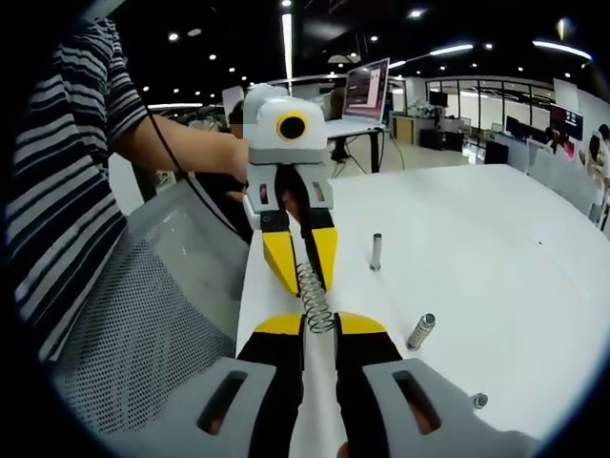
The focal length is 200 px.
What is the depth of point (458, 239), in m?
0.303
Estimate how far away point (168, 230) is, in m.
0.232
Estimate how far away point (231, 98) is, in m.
4.722
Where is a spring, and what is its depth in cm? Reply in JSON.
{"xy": [320, 322], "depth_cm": 11.8}
